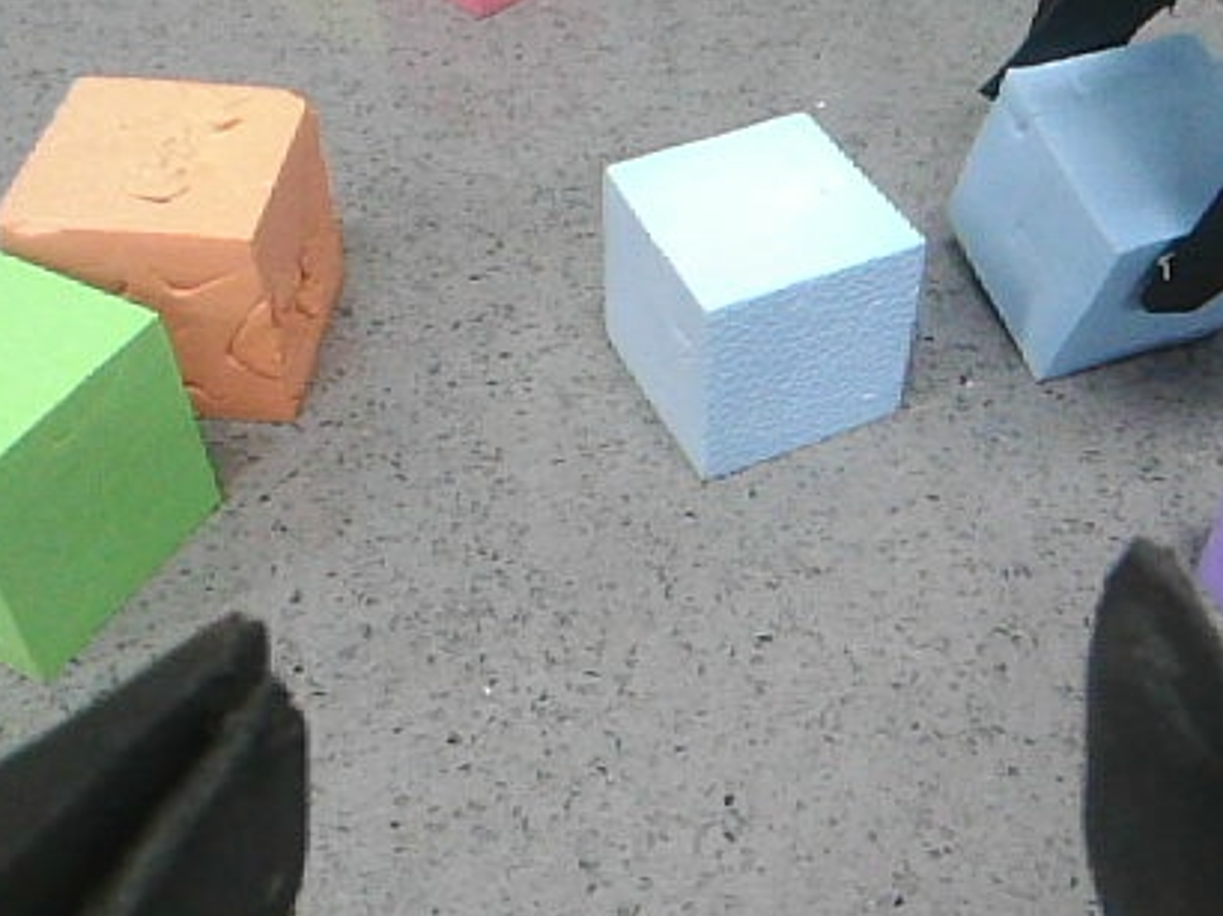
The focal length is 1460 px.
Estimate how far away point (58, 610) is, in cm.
31.5
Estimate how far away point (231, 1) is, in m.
0.516
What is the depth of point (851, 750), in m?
0.317
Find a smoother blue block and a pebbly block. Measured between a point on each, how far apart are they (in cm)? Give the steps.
Smoother blue block: at (1105, 150), depth ~ 36.4 cm
Pebbly block: at (762, 270), depth ~ 33.8 cm
Gap in the image plane ~ 9.1 cm
Depth gap = 36.4 - 33.8 = 2.6 cm
Distance = sqrt(gap in the image plane**2 + depth gap**2) = sqrt(9.1**2 + 2.6**2) = 9.5 cm
